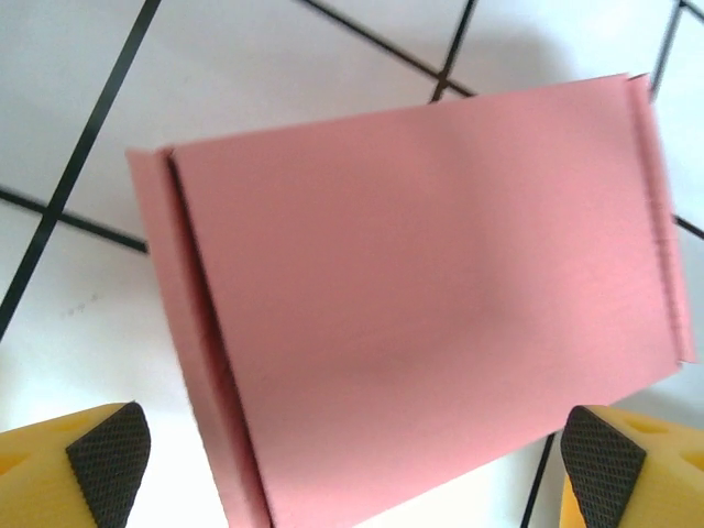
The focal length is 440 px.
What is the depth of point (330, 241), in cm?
10.9
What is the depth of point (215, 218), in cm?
10.1
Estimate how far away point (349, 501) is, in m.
0.111
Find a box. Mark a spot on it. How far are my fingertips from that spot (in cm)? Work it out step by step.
Where the fingertips would meet: at (356, 424), depth ≈ 9.4 cm
Box: at (429, 296), depth ≈ 11.7 cm
Forward = object depth - fingertip depth = 11.7 - 9.4 = 2.3 cm
Right of the fingertips ≈ 2.0 cm
Down from the fingertips ≈ -2.6 cm
Total distance = √(forward² + right² + down²) = √(2.3² + 2.0² + (-2.6)²) = 4.0 cm
